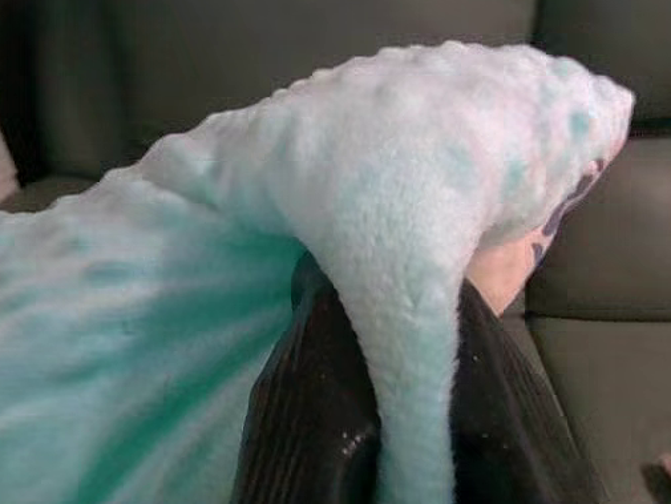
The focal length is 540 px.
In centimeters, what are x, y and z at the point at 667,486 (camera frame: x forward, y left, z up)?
(51.5, -31.0, -21.7)

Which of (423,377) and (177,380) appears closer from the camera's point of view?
(423,377)

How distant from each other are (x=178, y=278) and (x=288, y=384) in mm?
57

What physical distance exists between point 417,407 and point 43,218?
124mm

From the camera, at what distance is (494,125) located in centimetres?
9.5

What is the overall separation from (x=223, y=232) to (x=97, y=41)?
0.771m

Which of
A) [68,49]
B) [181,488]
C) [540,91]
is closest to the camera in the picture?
[181,488]

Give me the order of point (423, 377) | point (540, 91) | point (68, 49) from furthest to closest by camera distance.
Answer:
1. point (68, 49)
2. point (540, 91)
3. point (423, 377)

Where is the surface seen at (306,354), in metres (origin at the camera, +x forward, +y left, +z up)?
(0.063, 0.003, -0.012)

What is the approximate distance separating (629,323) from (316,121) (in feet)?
2.555

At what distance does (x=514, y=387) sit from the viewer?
2.42 inches

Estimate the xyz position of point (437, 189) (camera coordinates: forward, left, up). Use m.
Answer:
(0.069, -0.013, 0.008)

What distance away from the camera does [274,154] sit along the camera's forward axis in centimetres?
9.7

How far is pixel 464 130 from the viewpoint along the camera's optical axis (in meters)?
0.083

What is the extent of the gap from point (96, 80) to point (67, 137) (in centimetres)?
9.7

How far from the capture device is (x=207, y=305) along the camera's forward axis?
0.357ft

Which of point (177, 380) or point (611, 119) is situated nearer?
point (177, 380)

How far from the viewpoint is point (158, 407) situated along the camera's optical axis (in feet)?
0.321

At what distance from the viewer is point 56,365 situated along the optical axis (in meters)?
0.101

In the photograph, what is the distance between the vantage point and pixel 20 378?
0.099m

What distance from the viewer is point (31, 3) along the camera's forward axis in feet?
2.500

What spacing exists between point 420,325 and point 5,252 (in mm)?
117
